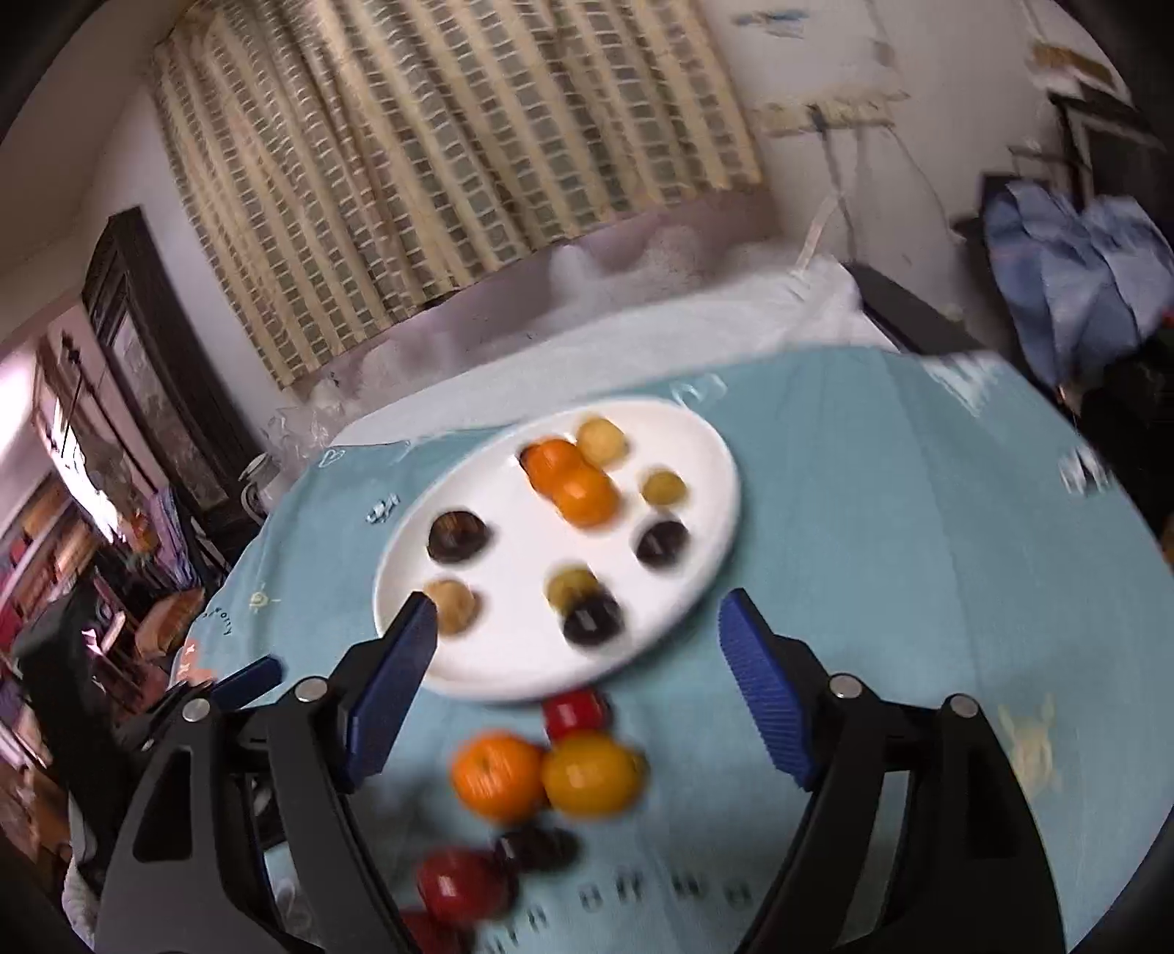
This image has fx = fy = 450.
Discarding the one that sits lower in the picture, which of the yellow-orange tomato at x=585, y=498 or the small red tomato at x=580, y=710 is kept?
the yellow-orange tomato
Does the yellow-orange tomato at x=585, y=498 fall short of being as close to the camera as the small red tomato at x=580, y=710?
yes
